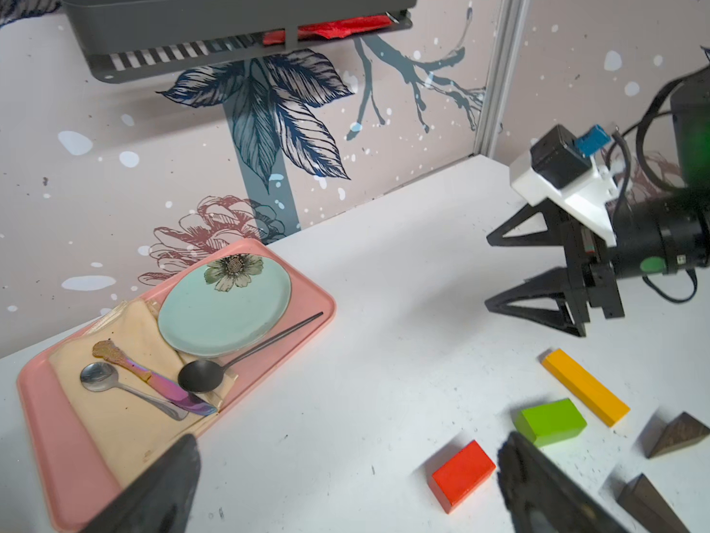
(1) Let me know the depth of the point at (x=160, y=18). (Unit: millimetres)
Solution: 288
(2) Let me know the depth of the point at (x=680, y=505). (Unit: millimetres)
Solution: 327
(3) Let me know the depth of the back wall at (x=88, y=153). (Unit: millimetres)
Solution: 431
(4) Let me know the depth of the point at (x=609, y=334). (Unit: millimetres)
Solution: 468
